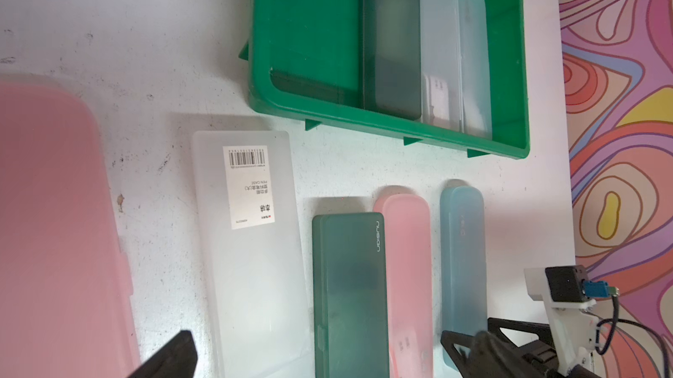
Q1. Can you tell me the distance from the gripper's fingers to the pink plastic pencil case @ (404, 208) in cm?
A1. 22.5 cm away.

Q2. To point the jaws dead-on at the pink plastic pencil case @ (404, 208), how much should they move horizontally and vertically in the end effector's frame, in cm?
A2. Move 7.9 cm right and 6.8 cm down.

